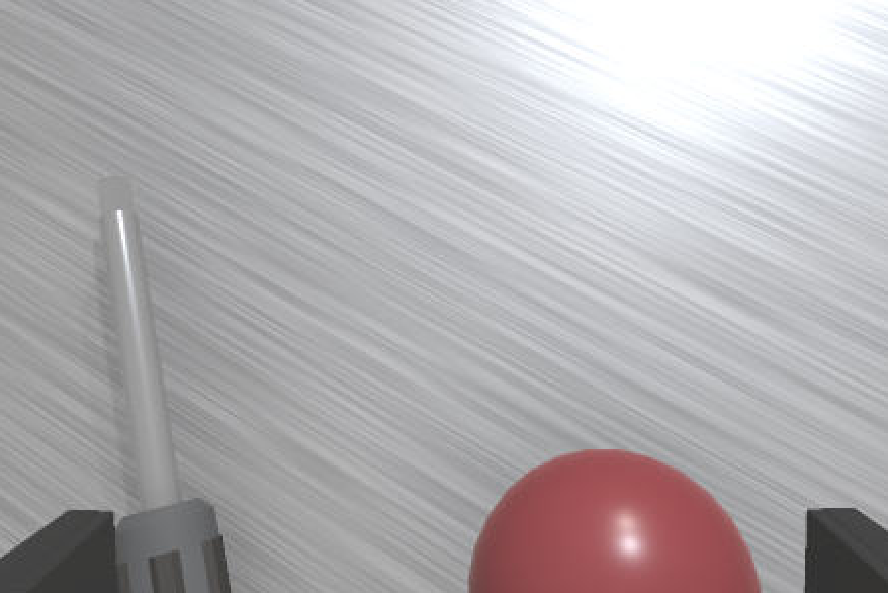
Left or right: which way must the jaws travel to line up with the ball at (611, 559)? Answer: Right.
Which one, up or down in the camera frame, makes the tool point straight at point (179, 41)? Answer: Up.
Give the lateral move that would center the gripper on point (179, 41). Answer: 8.2 centimetres left.
